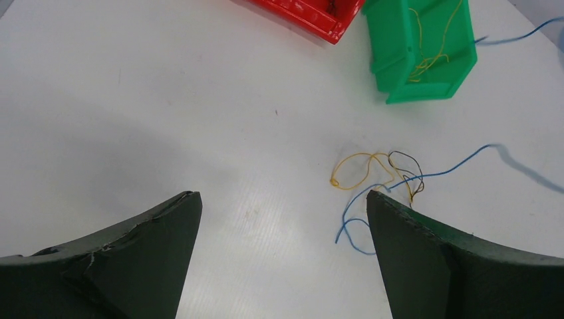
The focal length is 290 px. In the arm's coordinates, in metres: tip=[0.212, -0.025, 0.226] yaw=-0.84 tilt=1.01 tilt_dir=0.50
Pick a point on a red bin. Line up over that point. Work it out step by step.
Red bin: at (324, 16)
Spot straight below the gripper: (225, 192)
Error right in the picture ~ 0.109 m
Error up in the picture ~ 0.217 m
Picture right, in the arm's axes = (cos(yaw), sin(yaw)) = (cos(-0.84), sin(-0.84)) = (0.667, -0.745)
Picture up, in the arm's axes = (-sin(yaw), cos(yaw)) = (0.745, 0.667)
Move = error right * picture right + error up * picture up = 0.109 * (0.667, -0.745) + 0.217 * (0.745, 0.667) = (0.234, 0.064) m
Target = tip + move = (0.212, -0.025) + (0.234, 0.064) = (0.446, 0.039) m
Distance to move = sqrt(0.234**2 + 0.064**2) = 0.243 m
Lined up already (within 0.02 m)? 0.243 >= 0.02, so no
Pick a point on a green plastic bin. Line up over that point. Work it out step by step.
Green plastic bin: at (402, 49)
Spot straight below the gripper: (225, 192)
Error right in the picture ~ 0.205 m
Error up in the picture ~ 0.180 m
Picture right, in the arm's axes = (cos(yaw), sin(yaw)) = (cos(-0.84), sin(-0.84)) = (0.667, -0.745)
Picture up, in the arm's axes = (-sin(yaw), cos(yaw)) = (0.745, 0.667)
Move = error right * picture right + error up * picture up = 0.205 * (0.667, -0.745) + 0.180 * (0.745, 0.667) = (0.271, -0.033) m
Target = tip + move = (0.212, -0.025) + (0.271, -0.033) = (0.483, -0.058) m
Distance to move = sqrt(0.271**2 + (-0.033)**2) = 0.273 m
Lined up already (within 0.02 m)? 0.273 >= 0.02, so no
